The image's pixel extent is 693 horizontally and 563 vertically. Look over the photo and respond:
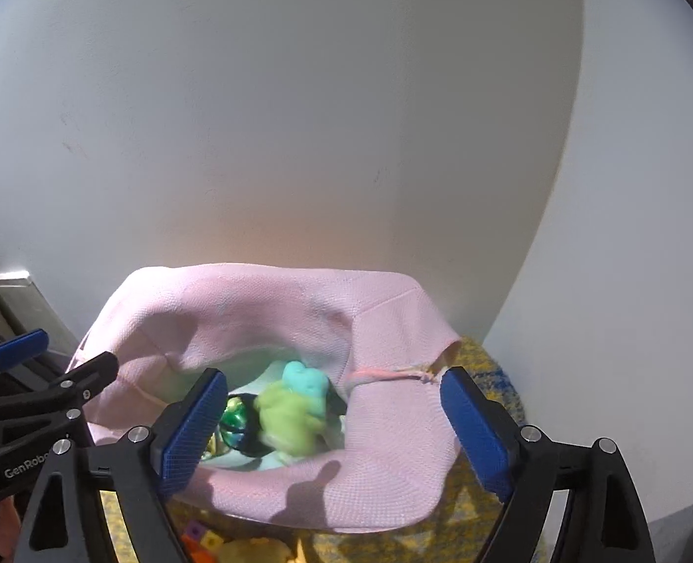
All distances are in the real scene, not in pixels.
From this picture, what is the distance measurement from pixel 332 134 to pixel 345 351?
0.673ft

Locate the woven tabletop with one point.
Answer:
(477,542)

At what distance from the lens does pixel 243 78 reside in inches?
8.76

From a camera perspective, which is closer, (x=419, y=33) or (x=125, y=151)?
(x=419, y=33)

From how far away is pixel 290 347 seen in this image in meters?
0.284

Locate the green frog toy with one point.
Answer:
(291, 423)

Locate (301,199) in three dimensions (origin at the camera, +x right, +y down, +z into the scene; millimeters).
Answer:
(-48, -89, 316)

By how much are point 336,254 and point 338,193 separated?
0.266 ft

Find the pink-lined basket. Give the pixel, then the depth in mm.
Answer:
(393, 448), 150 mm

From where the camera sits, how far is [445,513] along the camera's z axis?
0.218 m

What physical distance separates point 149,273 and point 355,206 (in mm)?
229

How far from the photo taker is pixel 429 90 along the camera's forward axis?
0.236 meters

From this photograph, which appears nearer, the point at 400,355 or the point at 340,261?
the point at 400,355

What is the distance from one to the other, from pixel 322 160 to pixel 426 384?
22.8 cm

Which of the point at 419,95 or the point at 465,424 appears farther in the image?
the point at 419,95

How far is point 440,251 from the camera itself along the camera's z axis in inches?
14.45

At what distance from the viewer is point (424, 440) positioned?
15.2 cm

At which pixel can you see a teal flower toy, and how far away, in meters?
(305, 381), 0.262 meters

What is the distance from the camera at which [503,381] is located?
1.071 ft

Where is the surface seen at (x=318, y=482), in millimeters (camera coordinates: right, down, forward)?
(-15, 111, 140)

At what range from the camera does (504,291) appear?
0.416 meters
